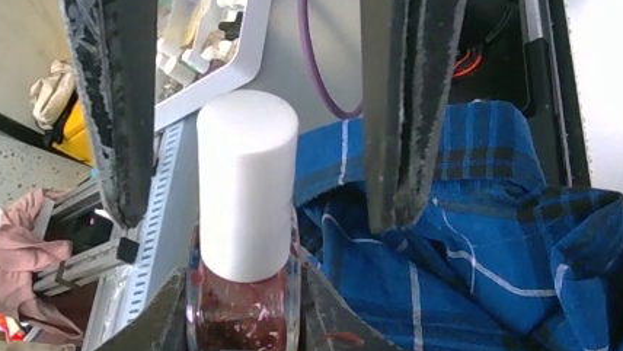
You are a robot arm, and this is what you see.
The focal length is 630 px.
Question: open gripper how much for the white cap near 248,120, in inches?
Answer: 0.6 in

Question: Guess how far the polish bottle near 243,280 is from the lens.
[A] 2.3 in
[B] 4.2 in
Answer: [B]

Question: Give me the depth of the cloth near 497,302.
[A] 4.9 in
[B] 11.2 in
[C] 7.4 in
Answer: [B]

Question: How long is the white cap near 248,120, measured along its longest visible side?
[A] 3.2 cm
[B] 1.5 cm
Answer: [A]

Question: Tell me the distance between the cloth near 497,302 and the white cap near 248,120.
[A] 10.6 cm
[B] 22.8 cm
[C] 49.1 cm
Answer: [B]

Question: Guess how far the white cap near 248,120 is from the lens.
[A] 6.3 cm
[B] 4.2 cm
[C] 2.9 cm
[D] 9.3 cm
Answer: [D]

